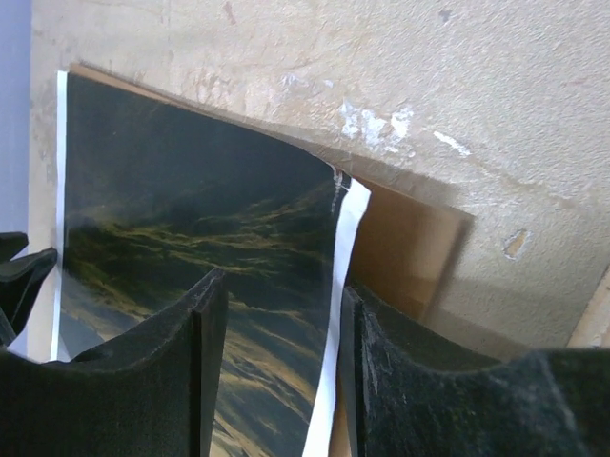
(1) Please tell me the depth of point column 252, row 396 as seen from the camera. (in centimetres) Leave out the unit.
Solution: 19.7
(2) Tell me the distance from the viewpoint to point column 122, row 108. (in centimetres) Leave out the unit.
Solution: 25.7
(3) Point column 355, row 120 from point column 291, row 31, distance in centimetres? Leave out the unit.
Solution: 5.0
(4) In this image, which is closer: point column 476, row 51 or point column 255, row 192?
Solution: point column 476, row 51
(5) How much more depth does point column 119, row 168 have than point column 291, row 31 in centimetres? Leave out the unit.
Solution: 9.7
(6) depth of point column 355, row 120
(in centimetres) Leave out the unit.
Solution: 15.2
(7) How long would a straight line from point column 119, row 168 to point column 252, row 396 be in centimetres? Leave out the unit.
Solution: 16.9
